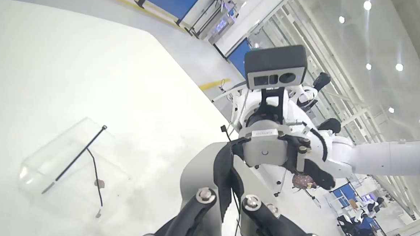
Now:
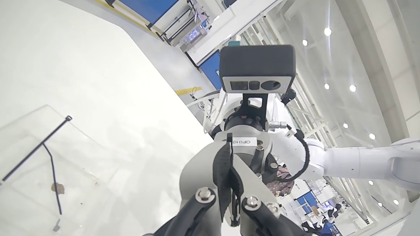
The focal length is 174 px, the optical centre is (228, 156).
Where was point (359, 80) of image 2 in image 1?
[407, 57]
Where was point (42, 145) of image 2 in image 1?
[86, 149]
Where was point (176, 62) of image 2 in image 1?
[204, 55]
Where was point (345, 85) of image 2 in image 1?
[390, 64]
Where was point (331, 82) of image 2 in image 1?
[373, 61]
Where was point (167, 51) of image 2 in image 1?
[195, 45]
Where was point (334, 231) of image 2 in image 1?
[374, 227]
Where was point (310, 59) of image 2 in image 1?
[348, 37]
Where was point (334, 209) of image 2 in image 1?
[375, 203]
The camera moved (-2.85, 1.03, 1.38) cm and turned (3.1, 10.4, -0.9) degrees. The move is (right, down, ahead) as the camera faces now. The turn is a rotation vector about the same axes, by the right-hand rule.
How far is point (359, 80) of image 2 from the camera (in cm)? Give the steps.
Same point in image 1: (407, 57)
Lens distortion: too large to triangulate
Estimated depth ≈ 402.7 cm
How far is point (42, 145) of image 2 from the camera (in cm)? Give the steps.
Same point in image 1: (86, 149)
Lens distortion: too large to triangulate
Estimated depth ≈ 17.4 cm
